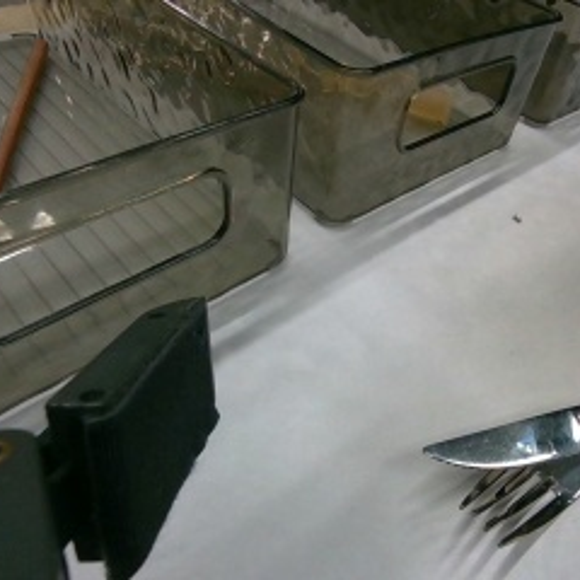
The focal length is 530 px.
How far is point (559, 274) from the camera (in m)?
0.248
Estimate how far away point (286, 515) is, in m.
0.156
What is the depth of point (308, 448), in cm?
17.1
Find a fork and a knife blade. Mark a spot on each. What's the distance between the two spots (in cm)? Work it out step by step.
Fork: pixel (561, 477), depth ≈ 17.4 cm
Knife blade: pixel (554, 436), depth ≈ 17.8 cm
Gap across the image ≈ 1.3 cm
Depth gap = 17.8 - 17.4 = 0.4 cm
Straight-line distance = √(gap across the image² + depth gap²) = √(1.3² + 0.4²) = 1.4 cm
